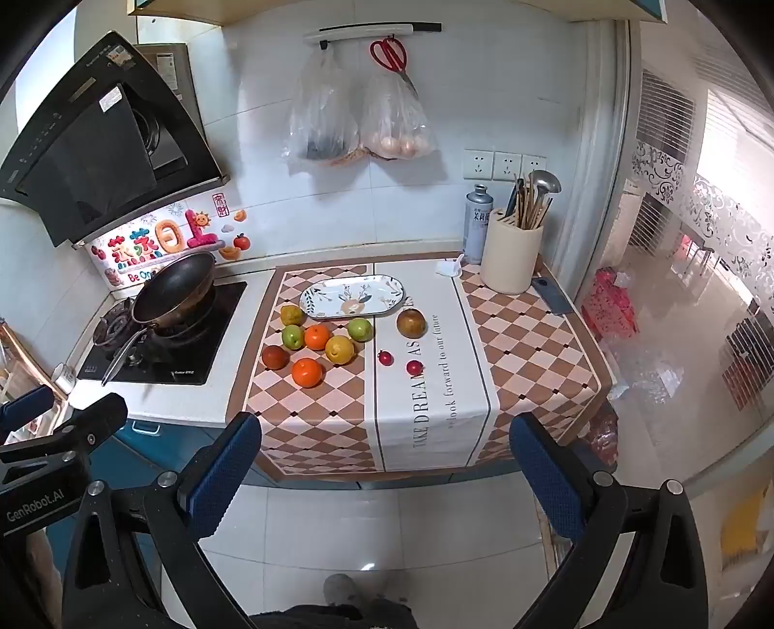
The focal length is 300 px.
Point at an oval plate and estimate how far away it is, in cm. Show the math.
Position in the image: (361, 295)
Opposite edges: (299, 302), (404, 291)
Size in the image = sqrt((404 - 299)^2 + (302 - 291)^2) = 106 px
Actual size ≈ 28.5 cm
Depth = focal length * actual size / size in the image = 300 * 28.5 / 106 = 80.7 cm
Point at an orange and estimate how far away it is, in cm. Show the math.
Position in the image: (307, 372)
Opposite edges: (296, 361), (317, 383)
Size in the image = sqrt((317 - 296)^2 + (383 - 361)^2) = 30 px
Actual size ≈ 6.5 cm
Depth = focal length * actual size / size in the image = 300 * 6.5 / 30 = 65.0 cm
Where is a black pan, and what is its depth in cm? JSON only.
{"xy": [181, 285], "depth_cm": 80.8}
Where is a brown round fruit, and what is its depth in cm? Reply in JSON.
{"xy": [275, 357], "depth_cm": 65.4}
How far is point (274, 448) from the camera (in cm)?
63.7
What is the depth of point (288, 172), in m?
0.738
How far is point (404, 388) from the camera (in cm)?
61.2
